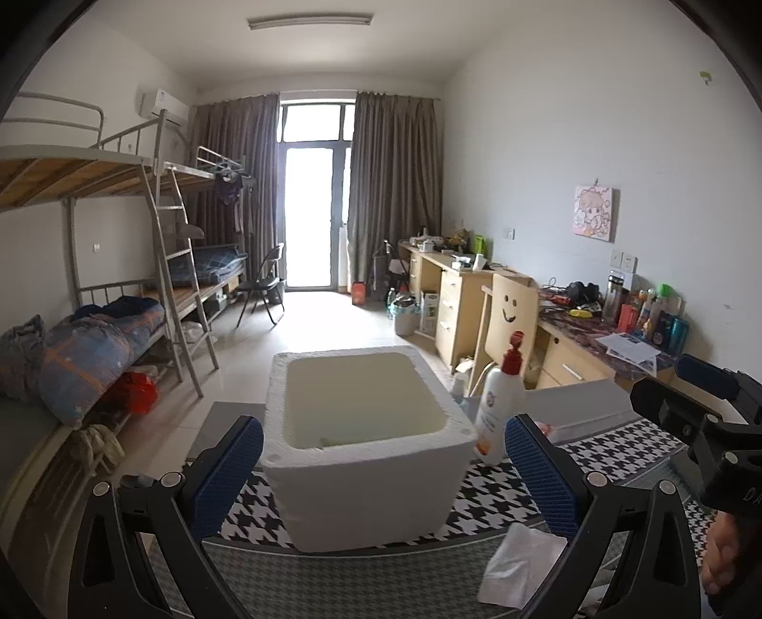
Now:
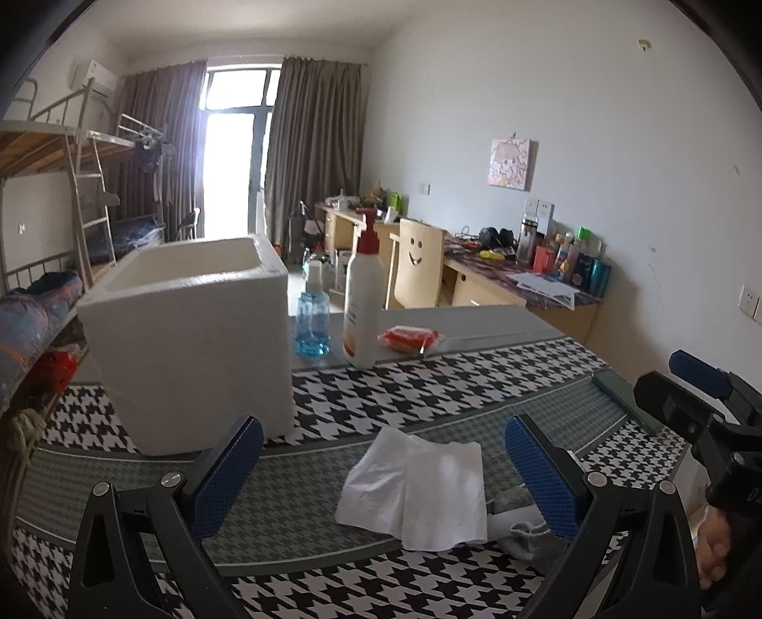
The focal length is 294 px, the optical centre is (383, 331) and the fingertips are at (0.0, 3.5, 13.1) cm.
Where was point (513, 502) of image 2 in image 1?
[600, 581]
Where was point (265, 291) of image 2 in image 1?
[459, 452]
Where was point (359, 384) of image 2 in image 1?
[489, 481]
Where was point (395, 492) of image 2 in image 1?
[521, 576]
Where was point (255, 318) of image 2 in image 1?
[444, 469]
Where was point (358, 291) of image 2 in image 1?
[500, 406]
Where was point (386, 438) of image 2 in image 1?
[515, 534]
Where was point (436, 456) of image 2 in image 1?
[550, 546]
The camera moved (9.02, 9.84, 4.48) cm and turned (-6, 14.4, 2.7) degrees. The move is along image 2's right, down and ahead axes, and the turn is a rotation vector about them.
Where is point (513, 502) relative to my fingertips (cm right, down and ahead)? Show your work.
Match in image 1: (600, 581)
Lens distortion: too large to triangulate
Depth by eye ≈ 20.3 cm
Right of the camera ≈ 11.1 cm
Down from the camera ≈ 14.6 cm
Offset = (right, down, depth) − fingertips = (11.1, 14.6, 20.3) − (0.0, 3.5, 13.1) = (11.1, 11.1, 7.2) cm
Between the fingers? no
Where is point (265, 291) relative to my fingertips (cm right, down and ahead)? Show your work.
Match in image 1: (459, 452)
Lens distortion: too large to triangulate
Depth by eye ≈ 18.9 cm
Right of the camera ≈ -8.1 cm
Down from the camera ≈ -2.8 cm
Offset = (right, down, depth) − fingertips = (-8.1, -2.8, 18.9) − (0.0, 3.5, 13.1) = (-8.1, -6.3, 5.8) cm
Between the fingers? no
